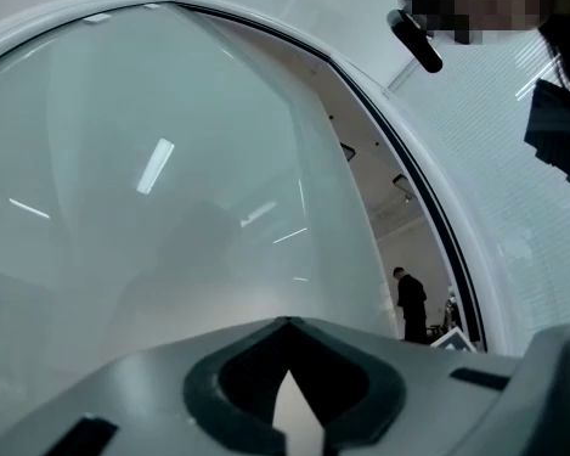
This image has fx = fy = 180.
Input: How far away does the surface at [348, 94] sit from the point where this was shot?
Output: 2.1 m
Input: Please tell me the depth of the surface at [389, 191] as seen from the camera.
Output: 3.8 m
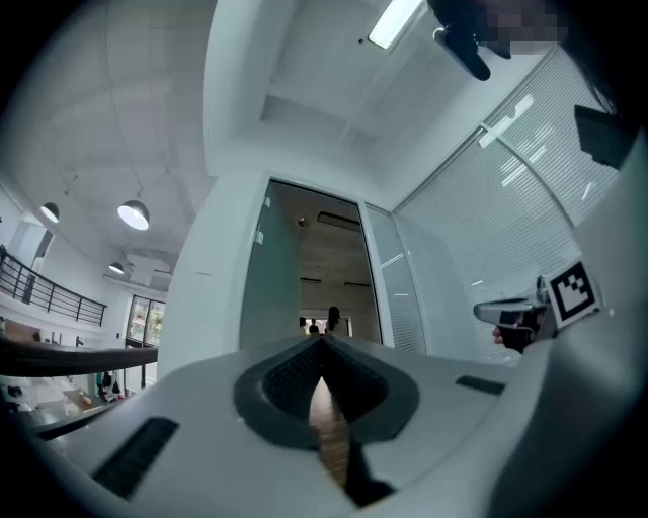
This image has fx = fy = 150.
Input: How far away does the surface at [422, 240] sit from the point where this was shot?
Output: 1.1 m
Input: Please tell me the depth of the surface at [409, 295] as seen from the camera.
Output: 1.0 m
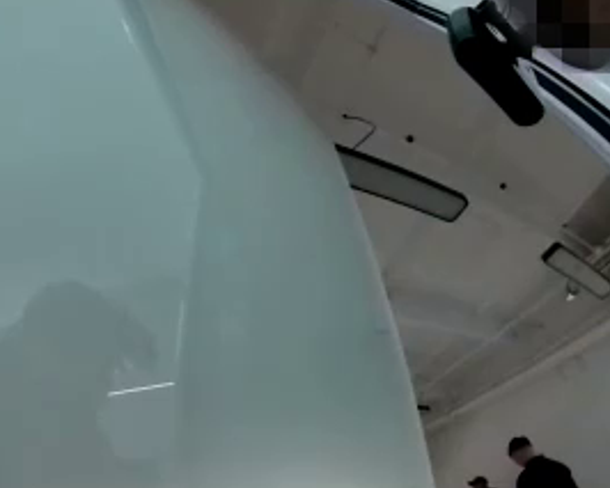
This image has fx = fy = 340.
Input: How far away does the surface at [491, 154] sit from the point where this was shot?
Output: 2.8 m
Input: Please tell me the depth of the surface at [530, 260] as seen from the camera.
Output: 3.6 m
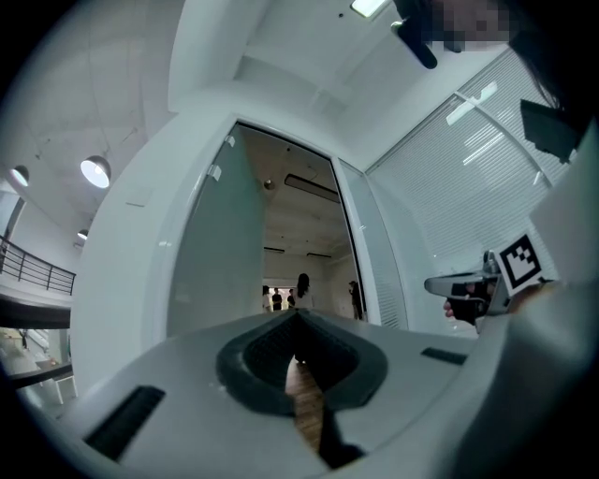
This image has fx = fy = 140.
Input: How far away does the surface at [188, 187] sit from the point where this was shot?
Output: 0.4 m
Input: Please tell me the depth of the surface at [412, 281] as seen from the camera.
Output: 0.8 m
